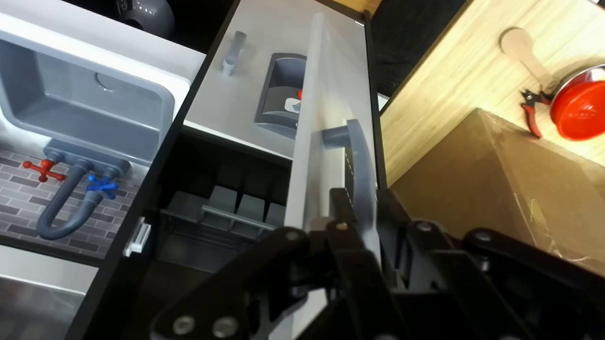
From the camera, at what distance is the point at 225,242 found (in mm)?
606

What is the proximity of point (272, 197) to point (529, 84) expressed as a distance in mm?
503

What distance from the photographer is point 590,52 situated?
1.849 ft

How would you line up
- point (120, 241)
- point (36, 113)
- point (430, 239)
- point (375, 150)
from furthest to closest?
point (36, 113) > point (375, 150) > point (120, 241) > point (430, 239)

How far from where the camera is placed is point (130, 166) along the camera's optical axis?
61.6 cm

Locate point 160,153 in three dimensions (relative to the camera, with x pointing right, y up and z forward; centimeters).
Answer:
(-16.3, 2.1, 39.9)

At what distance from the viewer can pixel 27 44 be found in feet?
1.45

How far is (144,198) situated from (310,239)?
28.4 centimetres

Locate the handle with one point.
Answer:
(361,165)

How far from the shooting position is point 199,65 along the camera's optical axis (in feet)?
1.68

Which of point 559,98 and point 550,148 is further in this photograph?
point 550,148

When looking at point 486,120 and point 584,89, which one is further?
point 486,120

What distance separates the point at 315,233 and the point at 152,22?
87.1 cm

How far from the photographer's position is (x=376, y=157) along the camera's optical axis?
20.63 inches

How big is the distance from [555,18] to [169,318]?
675 mm

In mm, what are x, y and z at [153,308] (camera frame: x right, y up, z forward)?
(-233, -215, 544)

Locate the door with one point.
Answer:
(307, 141)

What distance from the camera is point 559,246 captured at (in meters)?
0.47

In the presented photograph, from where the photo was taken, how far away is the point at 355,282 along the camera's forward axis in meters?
0.09
